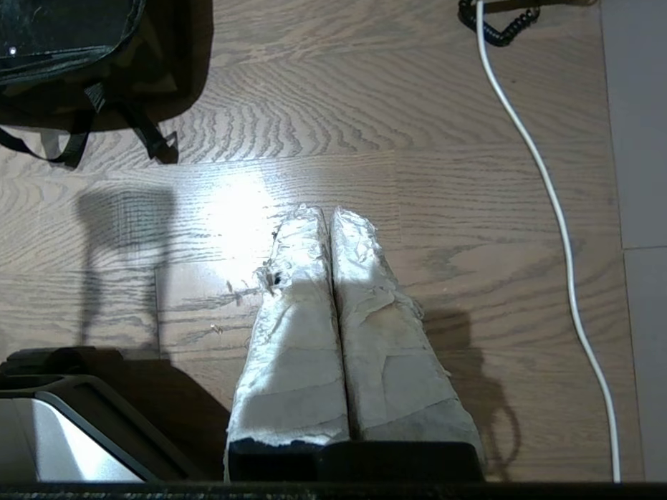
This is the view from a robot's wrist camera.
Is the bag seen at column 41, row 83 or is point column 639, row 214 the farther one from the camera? Point column 639, row 214
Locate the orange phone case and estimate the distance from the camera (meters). Not in the image
